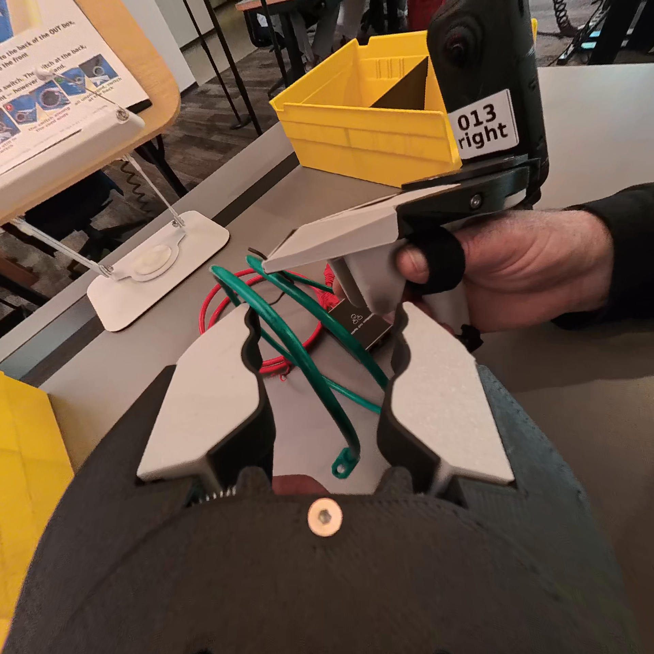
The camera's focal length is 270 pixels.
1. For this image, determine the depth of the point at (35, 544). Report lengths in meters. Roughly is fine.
Depth: 0.20 m.
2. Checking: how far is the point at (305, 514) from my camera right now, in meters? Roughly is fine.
It's 0.05 m away.
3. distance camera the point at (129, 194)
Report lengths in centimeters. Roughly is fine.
I'd estimate 247 cm.
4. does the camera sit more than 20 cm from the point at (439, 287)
Nope
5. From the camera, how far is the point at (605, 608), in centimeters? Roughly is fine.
4 cm or so.
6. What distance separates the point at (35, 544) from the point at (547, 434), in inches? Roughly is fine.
I get 15 in.
